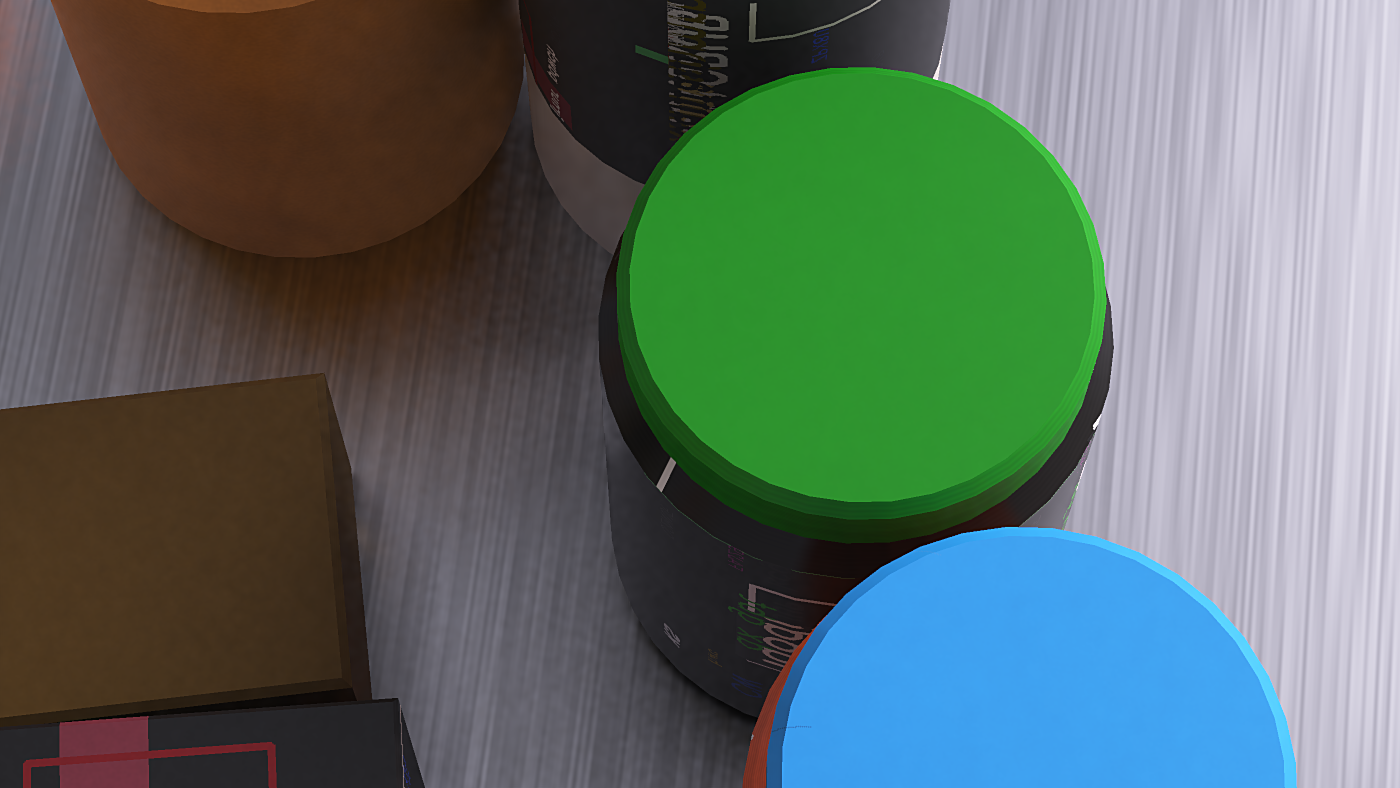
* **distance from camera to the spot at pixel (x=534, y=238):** 630 mm
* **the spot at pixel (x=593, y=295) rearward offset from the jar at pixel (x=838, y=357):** 127 mm
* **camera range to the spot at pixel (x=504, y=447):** 615 mm
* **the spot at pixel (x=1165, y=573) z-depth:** 474 mm
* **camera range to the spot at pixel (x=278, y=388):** 565 mm
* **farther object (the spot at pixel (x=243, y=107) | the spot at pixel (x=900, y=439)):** the spot at pixel (x=243, y=107)
